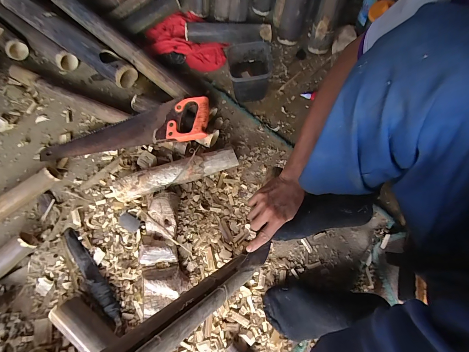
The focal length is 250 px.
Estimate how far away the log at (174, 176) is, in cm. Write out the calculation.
Opposite edges: (113, 193), (235, 154)
Actual size ≈ 33.2 cm
Size in pixels = √((235 − 113)² + (193 − 154)²) = 128 px
Depth = focal length × actual size / size in pixels = 250 × 33.2 / 128 = 64.8 cm
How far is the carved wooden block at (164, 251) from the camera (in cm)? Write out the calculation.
Opposite edges: (159, 193), (167, 305)
Actual size ≈ 26.1 cm
Size in pixels = √((167 − 159)² + (305 − 193)²) = 112 px
Depth = focal length × actual size / size in pixels = 250 × 26.1 / 112 = 58.3 cm
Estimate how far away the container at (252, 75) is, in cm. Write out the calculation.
Opposite edges: (249, 42), (249, 102)
Actual size ≈ 17.1 cm
Size in pixels = 102 − 42 = 60 px
Depth = focal length × actual size / size in pixels = 250 × 17.1 / 60 = 71.2 cm
